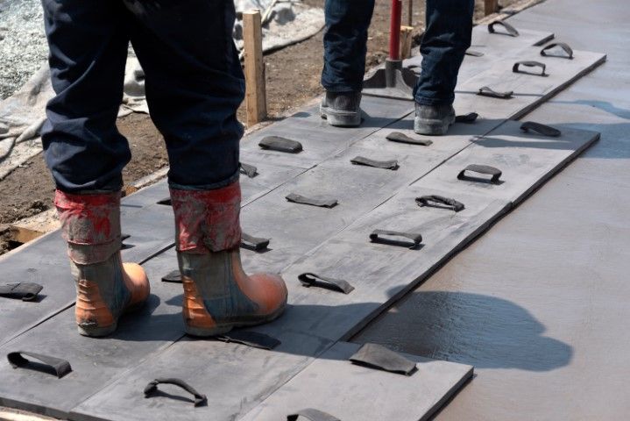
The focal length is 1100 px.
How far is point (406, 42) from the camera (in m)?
6.836
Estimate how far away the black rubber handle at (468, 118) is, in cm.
543.4
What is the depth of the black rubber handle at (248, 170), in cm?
469.1
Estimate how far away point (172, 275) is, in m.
3.660
